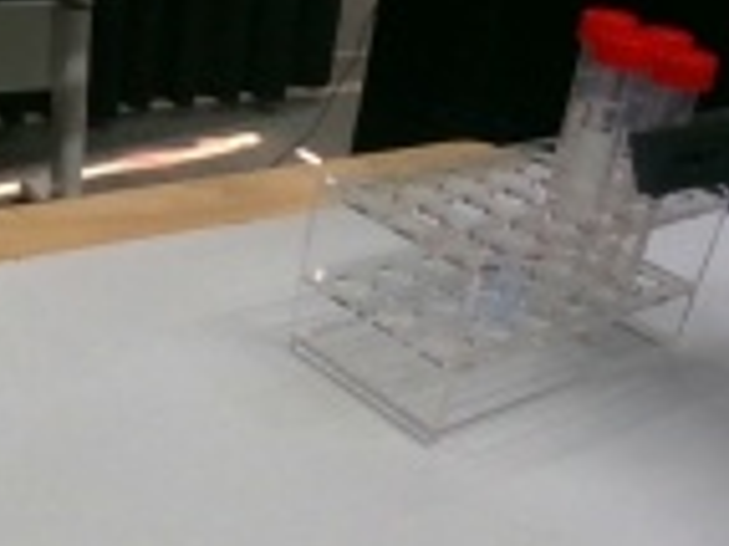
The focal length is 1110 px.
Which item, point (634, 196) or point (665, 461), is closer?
point (665, 461)

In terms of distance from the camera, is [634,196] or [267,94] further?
[267,94]

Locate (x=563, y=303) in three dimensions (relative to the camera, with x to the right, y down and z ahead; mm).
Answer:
(73, 13, 439)

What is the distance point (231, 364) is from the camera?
427mm

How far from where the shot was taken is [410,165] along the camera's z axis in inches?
28.71

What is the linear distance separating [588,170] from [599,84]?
3.4 cm

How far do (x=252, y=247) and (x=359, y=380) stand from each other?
0.415ft

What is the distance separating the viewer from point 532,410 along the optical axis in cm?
43.5

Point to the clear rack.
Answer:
(491, 278)

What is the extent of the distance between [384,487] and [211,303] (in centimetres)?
13.5

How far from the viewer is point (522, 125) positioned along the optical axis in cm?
164.5

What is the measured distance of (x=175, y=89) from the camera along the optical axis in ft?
8.590

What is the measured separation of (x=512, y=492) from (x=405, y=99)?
1347 millimetres

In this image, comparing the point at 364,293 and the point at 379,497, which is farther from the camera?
the point at 364,293

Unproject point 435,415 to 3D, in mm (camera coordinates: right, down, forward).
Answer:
(25, 52, 410)

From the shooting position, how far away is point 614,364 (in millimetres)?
483

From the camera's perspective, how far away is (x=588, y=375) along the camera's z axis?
0.469m

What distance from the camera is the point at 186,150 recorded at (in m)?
2.427
